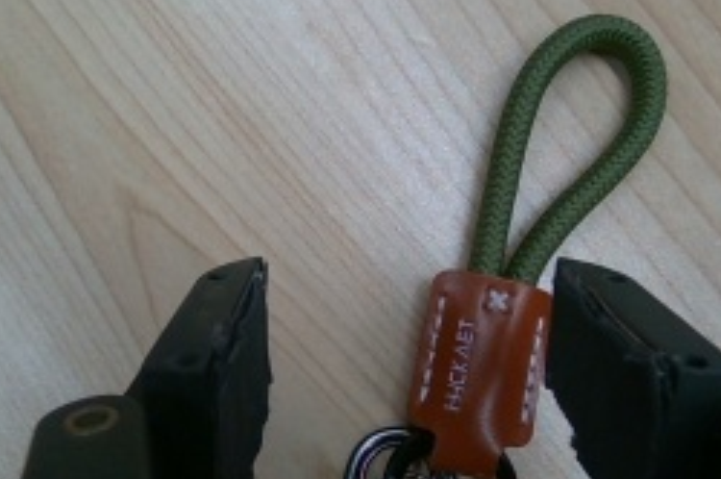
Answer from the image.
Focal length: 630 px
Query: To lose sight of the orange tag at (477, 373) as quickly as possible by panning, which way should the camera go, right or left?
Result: Left.
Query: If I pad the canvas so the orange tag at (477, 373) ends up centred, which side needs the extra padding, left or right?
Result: Right.
